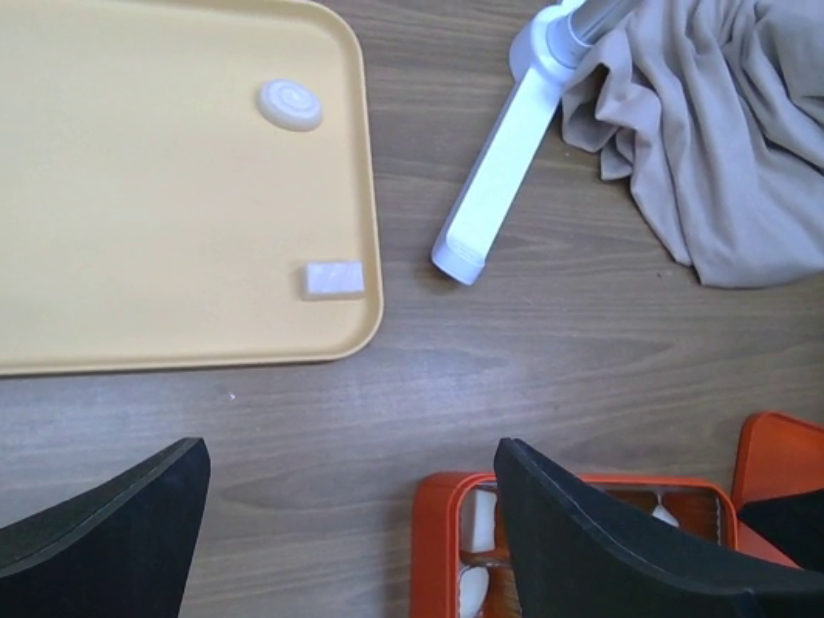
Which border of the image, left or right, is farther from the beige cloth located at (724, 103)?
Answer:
Left.
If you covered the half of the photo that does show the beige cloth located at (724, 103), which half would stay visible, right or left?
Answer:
Left.
